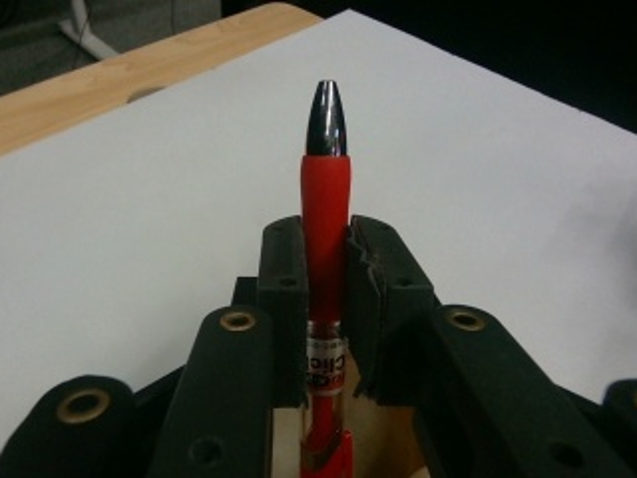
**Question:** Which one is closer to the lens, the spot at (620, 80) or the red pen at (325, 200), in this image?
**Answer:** The red pen at (325, 200).

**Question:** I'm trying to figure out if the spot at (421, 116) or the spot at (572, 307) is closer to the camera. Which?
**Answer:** The spot at (572, 307).

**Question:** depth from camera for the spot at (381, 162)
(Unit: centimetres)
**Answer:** 30.9 cm.

